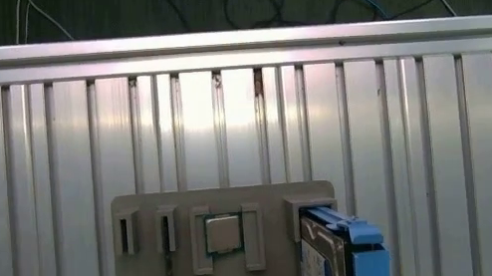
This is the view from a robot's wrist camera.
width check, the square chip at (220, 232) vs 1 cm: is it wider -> Yep.
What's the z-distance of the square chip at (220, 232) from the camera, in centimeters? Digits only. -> 35.6
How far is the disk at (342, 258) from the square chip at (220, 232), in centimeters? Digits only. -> 15.1
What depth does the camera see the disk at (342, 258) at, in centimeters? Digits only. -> 22.5
